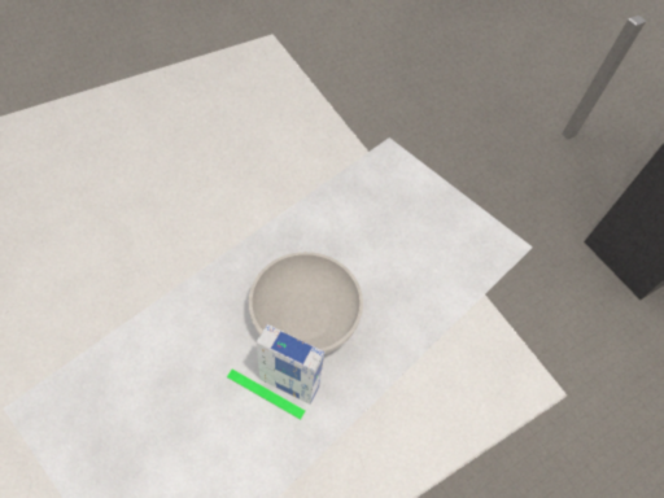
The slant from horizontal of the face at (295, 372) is 90 deg.
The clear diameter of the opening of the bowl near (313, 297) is 12.7 cm.
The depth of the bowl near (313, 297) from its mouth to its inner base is 4.3 cm.
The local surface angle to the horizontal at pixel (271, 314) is 32 deg.
